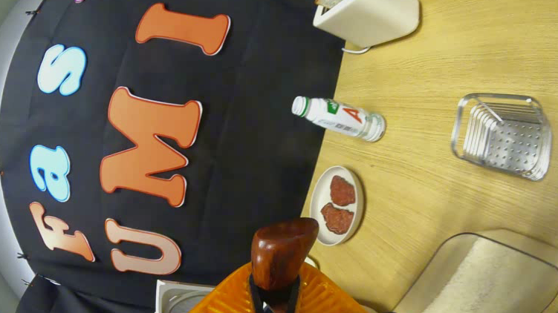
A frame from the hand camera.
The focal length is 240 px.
Input: The spot at <153, 188> is it farther from camera than the little white bottle near <340, 118>? Yes or no?
Output: yes
Input: What is the depth value of the small plate near <338, 205>? Measure in mm.
Output: 568 mm
Input: Work out how far the cream toaster near <370, 9> is from the camera's viewpoint. Measure in mm.
Output: 335 mm
